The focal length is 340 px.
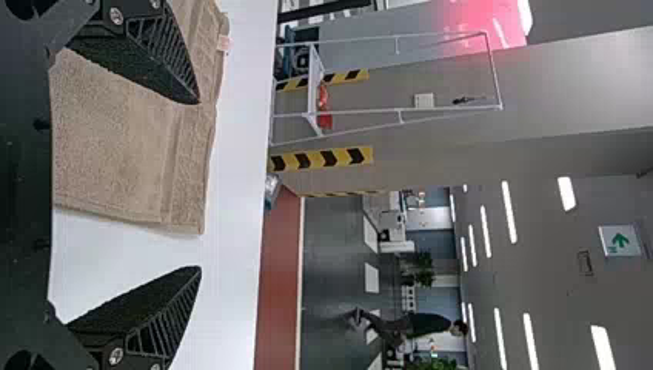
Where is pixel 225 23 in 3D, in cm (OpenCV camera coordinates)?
(-15.4, -23.2, 48.3)

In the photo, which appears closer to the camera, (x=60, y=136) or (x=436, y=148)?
(x=60, y=136)

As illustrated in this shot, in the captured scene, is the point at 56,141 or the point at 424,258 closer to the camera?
the point at 56,141

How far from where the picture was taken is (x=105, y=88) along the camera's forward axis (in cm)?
28.1

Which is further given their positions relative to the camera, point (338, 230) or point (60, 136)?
point (338, 230)

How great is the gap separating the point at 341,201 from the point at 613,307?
10.460ft

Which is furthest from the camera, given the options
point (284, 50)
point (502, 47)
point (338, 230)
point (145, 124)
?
point (338, 230)

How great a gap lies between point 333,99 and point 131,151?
2204 mm

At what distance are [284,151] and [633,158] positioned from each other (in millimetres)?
2340

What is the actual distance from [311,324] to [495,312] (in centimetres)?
603.6

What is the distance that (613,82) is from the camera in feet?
6.366

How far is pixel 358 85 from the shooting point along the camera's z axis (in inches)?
94.70

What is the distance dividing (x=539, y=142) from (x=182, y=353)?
223.3 centimetres

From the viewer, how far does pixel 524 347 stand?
221.25 inches

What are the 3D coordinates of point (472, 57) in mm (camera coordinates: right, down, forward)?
(949, -849, 2246)

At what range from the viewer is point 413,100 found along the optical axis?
7.380 ft

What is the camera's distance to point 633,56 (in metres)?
1.961

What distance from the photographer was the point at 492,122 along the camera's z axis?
6.746ft

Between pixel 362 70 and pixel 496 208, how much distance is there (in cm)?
572.4

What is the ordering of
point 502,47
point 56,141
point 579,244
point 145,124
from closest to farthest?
point 56,141, point 145,124, point 502,47, point 579,244

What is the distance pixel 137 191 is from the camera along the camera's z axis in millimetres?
305

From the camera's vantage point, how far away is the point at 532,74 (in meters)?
2.084

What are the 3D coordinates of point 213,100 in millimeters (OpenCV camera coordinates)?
(-157, -109, 442)
